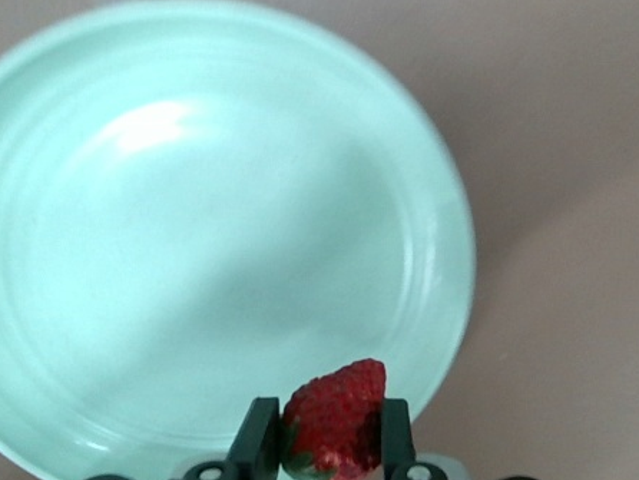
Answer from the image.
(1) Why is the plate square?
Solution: The plate isn't square; it is round.
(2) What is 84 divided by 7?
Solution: 84 divided by 7 is 12.
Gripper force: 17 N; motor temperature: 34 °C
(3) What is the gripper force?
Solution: 17 N
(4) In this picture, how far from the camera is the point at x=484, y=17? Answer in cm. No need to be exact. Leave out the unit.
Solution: 21
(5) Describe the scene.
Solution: A gripper with dark fingers is holding a red strawberry near the edge of a pale green plate. The plate is empty and rests on a plain brownish-grey surface.
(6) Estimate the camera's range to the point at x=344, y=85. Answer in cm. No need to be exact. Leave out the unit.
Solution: 20
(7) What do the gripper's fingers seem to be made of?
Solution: They look like they are made of black plastic or rubber.
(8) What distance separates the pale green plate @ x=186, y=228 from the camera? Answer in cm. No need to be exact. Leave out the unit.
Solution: 22
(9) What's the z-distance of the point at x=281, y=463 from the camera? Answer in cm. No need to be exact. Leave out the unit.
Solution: 16
